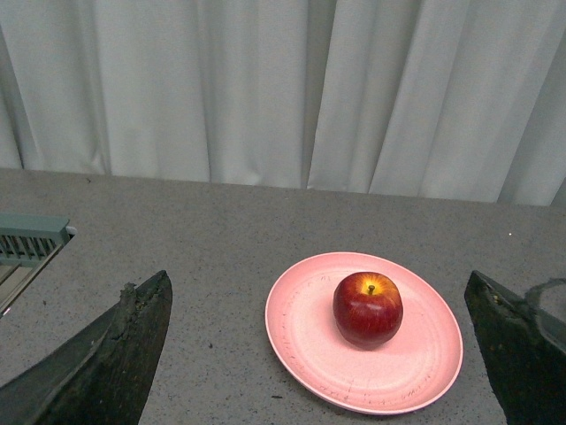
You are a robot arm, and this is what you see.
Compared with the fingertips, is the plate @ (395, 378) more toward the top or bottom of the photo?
The plate @ (395, 378) is closer to the bottom edge than the fingertips.
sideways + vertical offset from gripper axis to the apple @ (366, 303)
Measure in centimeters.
Go 7.8 centimeters right and 19.6 centimeters down.
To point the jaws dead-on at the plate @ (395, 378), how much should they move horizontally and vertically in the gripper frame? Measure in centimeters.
Move 11.0 centimeters right and 26.8 centimeters down.
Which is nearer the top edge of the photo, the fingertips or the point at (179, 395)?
The fingertips are closer to the top edge than the point at (179, 395).
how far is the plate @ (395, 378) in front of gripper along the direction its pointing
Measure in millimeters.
The plate @ (395, 378): 159 millimeters.
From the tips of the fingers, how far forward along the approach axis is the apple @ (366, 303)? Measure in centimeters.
The apple @ (366, 303): 19.7 centimeters.
